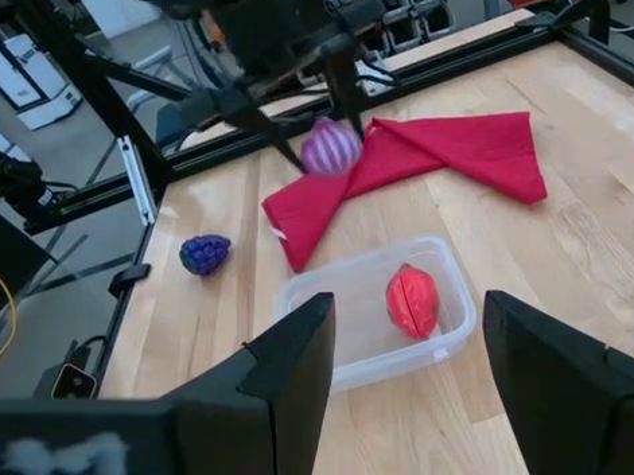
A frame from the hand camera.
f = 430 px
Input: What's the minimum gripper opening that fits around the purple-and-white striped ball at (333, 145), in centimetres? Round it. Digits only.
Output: 4
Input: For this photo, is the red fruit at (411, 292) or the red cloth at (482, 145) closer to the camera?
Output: red fruit
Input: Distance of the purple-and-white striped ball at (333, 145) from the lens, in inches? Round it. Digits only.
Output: 14
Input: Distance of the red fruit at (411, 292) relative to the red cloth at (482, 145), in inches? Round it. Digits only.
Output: 10
